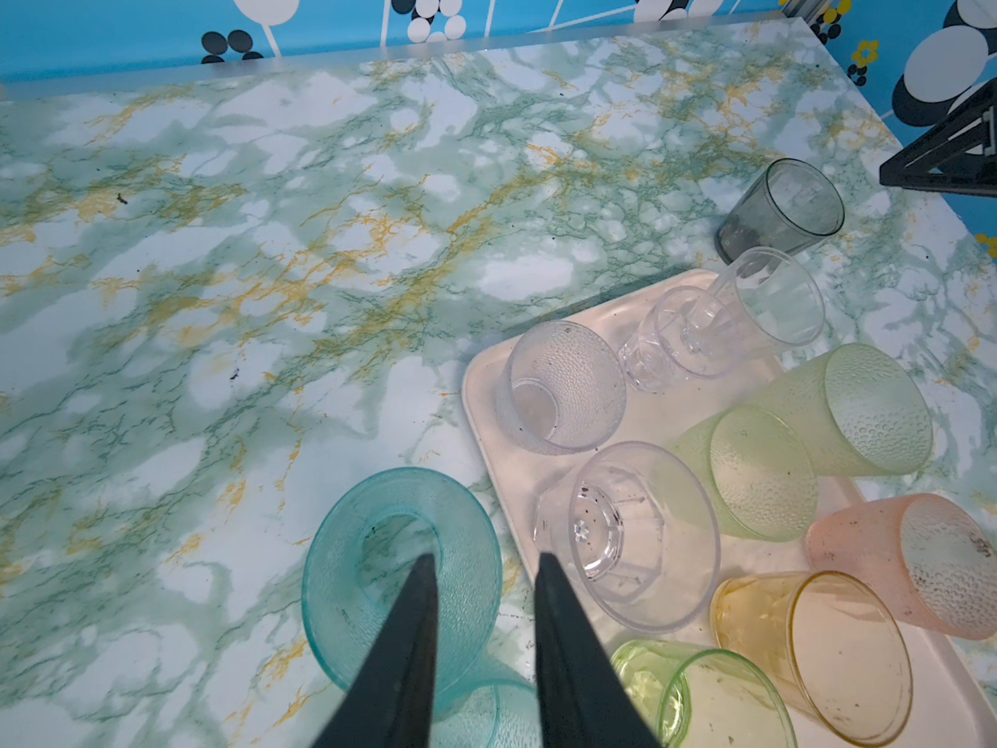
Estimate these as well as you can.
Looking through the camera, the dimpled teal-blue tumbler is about 10.9 inches away.
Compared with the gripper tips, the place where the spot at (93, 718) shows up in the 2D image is lower.
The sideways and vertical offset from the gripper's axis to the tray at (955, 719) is 13.0 inches right and 11.4 inches down.
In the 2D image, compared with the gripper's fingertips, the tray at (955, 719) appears lower.
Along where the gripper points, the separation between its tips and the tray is 3.8 inches.
